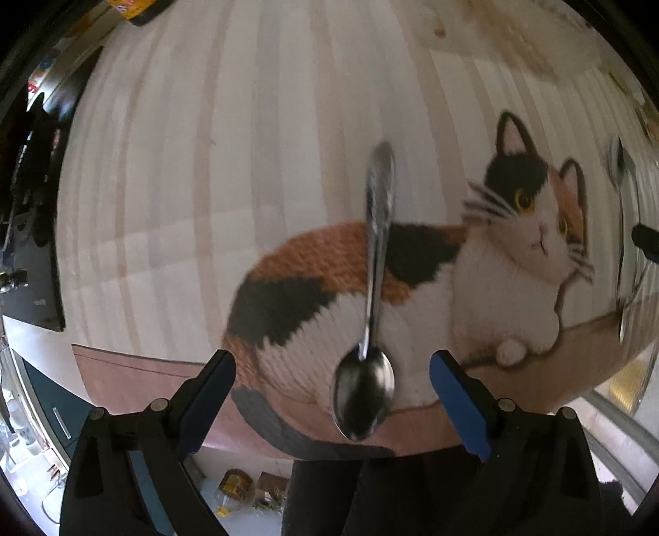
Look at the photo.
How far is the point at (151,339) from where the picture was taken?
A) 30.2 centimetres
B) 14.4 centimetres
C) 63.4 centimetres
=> B)
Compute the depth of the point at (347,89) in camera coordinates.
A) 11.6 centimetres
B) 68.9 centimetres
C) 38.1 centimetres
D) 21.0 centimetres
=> A)
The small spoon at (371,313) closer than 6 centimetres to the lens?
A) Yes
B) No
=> B)
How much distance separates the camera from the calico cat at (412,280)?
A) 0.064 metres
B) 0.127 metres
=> B)
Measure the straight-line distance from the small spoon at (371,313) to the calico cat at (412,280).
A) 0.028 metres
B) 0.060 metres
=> A)
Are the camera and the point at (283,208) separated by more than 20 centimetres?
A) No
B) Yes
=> A)
